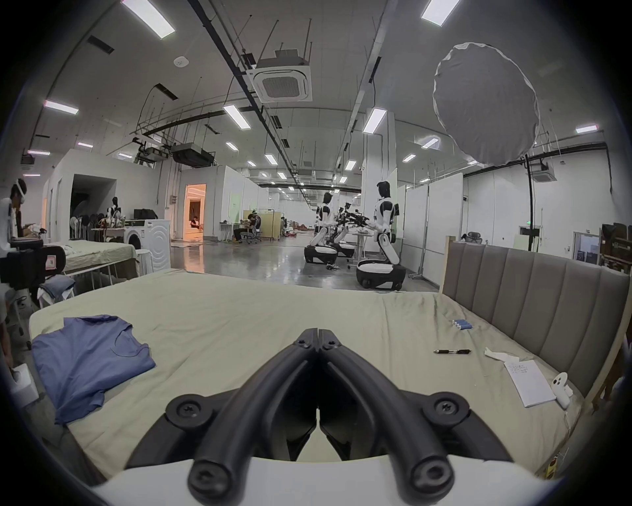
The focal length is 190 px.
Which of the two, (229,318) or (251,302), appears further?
(251,302)

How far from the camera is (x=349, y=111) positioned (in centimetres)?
555.8

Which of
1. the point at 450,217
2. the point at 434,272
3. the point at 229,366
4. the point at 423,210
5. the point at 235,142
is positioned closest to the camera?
the point at 229,366

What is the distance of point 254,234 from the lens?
273.39 inches

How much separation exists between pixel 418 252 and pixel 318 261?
2.094 m

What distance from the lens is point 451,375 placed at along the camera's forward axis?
34.5 cm

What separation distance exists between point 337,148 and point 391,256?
293.79 inches

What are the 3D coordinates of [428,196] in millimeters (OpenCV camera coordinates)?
(2093, -1055, 2999)

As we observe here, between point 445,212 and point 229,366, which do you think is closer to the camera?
point 229,366

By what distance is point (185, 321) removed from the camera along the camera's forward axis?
53.2 centimetres

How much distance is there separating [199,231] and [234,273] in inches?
218.60

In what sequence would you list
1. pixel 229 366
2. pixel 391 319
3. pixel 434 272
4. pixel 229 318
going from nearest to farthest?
pixel 229 366
pixel 229 318
pixel 391 319
pixel 434 272

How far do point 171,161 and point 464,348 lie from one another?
8.972 meters

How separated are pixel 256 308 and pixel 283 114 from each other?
25.438 ft

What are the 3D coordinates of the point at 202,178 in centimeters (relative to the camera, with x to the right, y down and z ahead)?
(-465.7, -307.8, 644.4)

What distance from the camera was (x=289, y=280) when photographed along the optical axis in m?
2.861

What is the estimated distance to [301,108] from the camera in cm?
562.5

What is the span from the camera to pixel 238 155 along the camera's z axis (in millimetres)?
8156

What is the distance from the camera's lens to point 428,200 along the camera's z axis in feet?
9.811

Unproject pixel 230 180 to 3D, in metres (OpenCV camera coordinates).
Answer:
(-3.578, -3.061, 7.011)

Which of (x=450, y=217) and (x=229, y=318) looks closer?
(x=229, y=318)

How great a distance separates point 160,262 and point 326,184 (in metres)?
7.911

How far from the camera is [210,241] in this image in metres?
6.708
